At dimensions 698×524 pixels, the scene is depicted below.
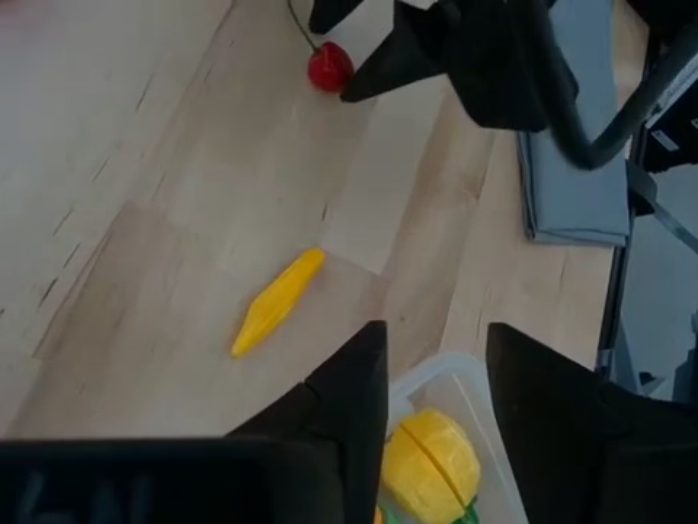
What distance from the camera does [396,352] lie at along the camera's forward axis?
0.886 ft

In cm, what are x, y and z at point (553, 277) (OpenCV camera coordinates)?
(15.3, 1.1, 33.8)

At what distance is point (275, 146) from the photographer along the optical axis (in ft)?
0.831

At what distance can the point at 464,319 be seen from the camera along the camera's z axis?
0.296 meters

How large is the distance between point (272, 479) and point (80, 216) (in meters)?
0.209

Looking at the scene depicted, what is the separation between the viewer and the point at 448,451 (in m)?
0.226

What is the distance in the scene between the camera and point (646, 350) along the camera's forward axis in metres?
1.761

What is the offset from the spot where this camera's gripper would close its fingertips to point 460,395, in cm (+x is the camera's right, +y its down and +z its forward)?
(4.6, 5.9, 16.7)

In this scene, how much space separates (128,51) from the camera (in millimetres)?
228

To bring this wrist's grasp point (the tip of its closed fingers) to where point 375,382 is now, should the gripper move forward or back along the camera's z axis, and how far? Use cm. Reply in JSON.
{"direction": "back", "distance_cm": 2.8}

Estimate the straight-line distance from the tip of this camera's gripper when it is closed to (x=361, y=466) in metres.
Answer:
0.042

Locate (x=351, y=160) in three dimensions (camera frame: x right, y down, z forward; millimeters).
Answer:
(2, -58, 272)

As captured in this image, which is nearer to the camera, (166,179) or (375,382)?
(375,382)

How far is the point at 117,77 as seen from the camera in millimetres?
224

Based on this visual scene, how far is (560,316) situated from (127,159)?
0.970 feet

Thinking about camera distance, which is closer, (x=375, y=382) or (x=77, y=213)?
(x=375, y=382)

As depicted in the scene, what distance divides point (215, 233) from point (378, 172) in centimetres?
10.1

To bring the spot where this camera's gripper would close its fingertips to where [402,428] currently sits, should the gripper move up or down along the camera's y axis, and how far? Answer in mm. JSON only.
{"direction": "down", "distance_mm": 64}

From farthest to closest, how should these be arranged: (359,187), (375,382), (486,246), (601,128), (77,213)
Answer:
1. (601,128)
2. (486,246)
3. (359,187)
4. (77,213)
5. (375,382)

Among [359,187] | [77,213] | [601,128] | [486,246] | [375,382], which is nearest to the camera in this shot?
[375,382]

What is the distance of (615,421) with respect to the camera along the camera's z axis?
5.9 centimetres

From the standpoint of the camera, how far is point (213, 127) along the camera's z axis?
0.241 m

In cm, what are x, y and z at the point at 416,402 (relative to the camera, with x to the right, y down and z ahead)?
(4.0, 8.1, 26.9)

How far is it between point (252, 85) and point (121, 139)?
0.231 feet

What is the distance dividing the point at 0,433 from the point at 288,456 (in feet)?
0.668

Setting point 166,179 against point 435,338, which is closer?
point 166,179

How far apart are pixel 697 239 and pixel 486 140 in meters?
2.322
